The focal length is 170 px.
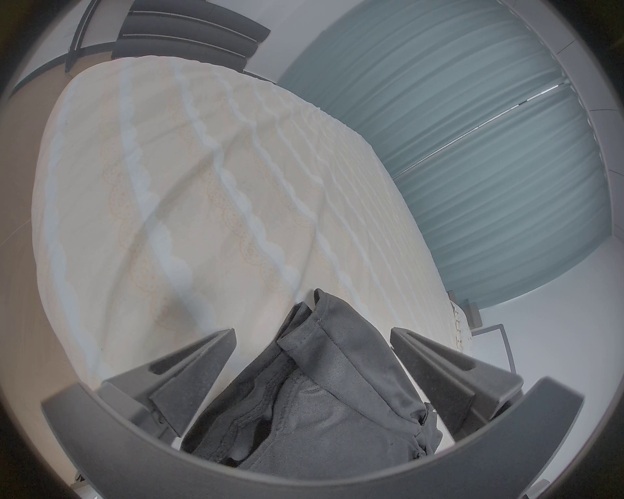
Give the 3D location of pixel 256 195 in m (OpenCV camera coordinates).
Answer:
(-0.058, -0.057, 0.167)

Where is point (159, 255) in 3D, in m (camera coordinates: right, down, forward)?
(-0.100, 0.004, 0.088)

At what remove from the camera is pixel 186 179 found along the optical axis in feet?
0.377

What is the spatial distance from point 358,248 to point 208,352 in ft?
0.844

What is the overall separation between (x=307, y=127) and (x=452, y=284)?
1983mm

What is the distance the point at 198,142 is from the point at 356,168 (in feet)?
1.527

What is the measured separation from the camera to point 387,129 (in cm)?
118.7

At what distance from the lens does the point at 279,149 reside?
23.4 cm

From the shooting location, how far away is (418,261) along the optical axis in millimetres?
625

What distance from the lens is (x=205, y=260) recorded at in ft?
0.360

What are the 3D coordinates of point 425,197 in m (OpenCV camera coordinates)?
(1.001, -0.463, 1.269)

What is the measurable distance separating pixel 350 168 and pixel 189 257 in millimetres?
451

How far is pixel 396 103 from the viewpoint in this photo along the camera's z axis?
3.445 ft

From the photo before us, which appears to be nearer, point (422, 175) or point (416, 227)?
point (416, 227)

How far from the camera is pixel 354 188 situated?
39.2 centimetres

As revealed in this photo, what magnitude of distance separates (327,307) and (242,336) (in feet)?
0.248

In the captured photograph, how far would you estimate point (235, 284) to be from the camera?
120 mm

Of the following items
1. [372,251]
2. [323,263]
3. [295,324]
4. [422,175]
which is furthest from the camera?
[422,175]

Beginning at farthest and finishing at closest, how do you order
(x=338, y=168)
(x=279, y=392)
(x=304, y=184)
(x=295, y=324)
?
(x=338, y=168), (x=304, y=184), (x=295, y=324), (x=279, y=392)

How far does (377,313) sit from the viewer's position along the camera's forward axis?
0.248m

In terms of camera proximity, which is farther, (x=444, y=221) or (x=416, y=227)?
(x=444, y=221)

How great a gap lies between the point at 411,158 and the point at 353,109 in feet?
2.250

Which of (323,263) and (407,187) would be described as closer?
(323,263)
